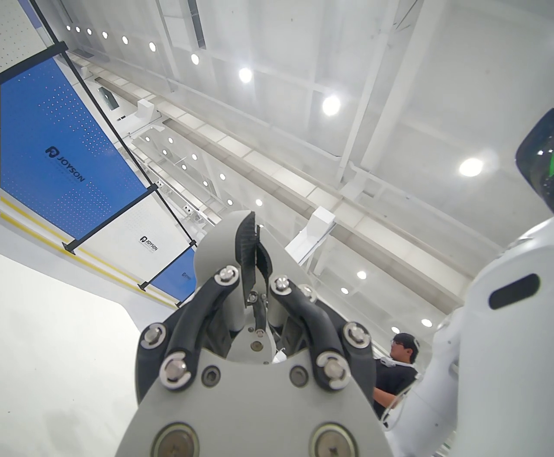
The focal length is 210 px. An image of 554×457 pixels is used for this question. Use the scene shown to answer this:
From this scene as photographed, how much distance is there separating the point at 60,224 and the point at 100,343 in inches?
85.57

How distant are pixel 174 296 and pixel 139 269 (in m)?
1.322

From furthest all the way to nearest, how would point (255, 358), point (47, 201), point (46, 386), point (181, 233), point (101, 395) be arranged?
point (181, 233) → point (47, 201) → point (101, 395) → point (46, 386) → point (255, 358)

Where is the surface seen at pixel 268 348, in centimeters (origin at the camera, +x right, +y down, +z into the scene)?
(0.6, 10.8, 18.9)

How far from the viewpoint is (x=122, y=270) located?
2.804m

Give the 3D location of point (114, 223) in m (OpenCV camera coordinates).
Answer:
(-1.695, -0.080, 2.327)

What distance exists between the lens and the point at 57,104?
1.406 m

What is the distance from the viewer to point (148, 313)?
2674mm

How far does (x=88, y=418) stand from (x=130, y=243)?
2786 mm

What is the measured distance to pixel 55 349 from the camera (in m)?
0.324

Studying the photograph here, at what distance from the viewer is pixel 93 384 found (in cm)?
33.6

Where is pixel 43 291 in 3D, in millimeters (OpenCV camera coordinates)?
(-464, 128, 404)

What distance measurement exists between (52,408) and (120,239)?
8.871ft

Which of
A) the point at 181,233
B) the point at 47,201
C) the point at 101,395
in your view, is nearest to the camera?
the point at 101,395

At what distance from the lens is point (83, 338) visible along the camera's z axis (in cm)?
40.7

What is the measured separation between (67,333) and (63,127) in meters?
1.937

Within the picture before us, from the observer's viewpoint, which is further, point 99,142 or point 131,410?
point 99,142

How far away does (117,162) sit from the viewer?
6.527ft

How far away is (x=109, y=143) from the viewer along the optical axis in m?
1.839

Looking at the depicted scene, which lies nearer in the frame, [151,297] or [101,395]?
[101,395]

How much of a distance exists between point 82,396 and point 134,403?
0.391 feet

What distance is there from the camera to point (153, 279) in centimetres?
338.1

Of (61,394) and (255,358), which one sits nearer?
(255,358)
